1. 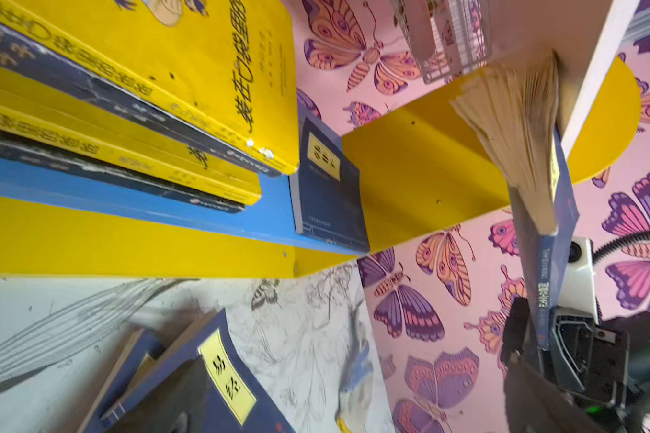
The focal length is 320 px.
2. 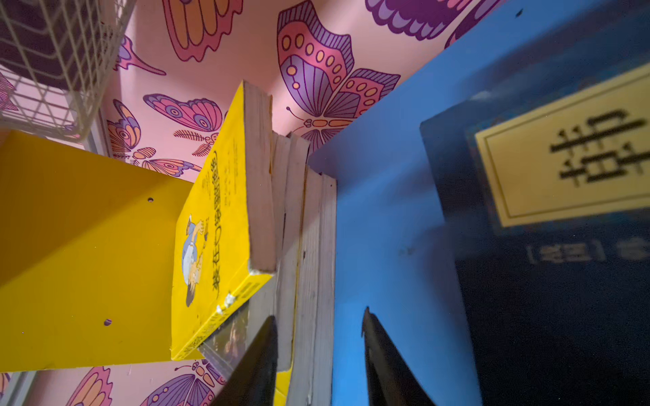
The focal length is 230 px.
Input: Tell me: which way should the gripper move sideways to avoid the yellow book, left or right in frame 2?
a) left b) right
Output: b)
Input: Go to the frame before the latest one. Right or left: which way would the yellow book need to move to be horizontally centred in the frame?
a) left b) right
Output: b)
